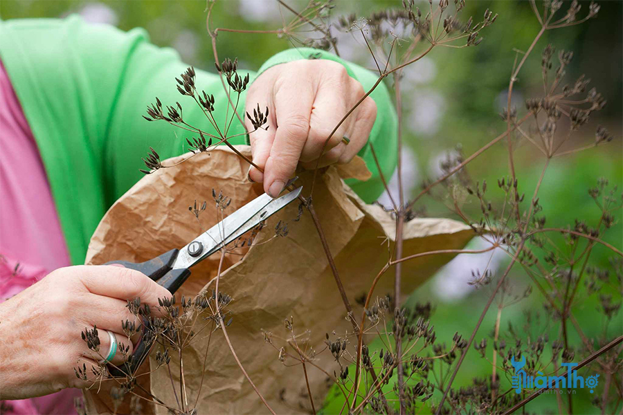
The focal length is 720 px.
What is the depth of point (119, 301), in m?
0.46
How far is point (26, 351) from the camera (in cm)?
45.5
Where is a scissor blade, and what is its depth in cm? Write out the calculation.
Position in the image: (233, 227)
Opposite edges: (172, 266), (301, 187)
Span in the image = √((301 - 172)² + (266 - 187)²) = 151 px
Actual span ≈ 10.1 cm
Depth = focal length × actual span / span in the image = 720 × 10.1 / 151 = 48.2 cm
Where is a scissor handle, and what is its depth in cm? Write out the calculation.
Position in the image: (163, 279)
Opposite edges: (125, 375), (169, 250)
Span in the image = √((169 - 125)² + (375 - 250)²) = 133 px
Actual span ≈ 8.9 cm
Depth = focal length × actual span / span in the image = 720 × 8.9 / 133 = 48.2 cm
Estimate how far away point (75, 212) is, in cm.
65.9
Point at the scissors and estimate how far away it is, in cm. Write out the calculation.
Position in the image: (196, 254)
Opposite edges: (109, 366), (295, 178)
Span in the image = √((295 - 109)² + (366 - 178)²) = 264 px
Actual span ≈ 17.8 cm
Depth = focal length × actual span / span in the image = 720 × 17.8 / 264 = 48.5 cm
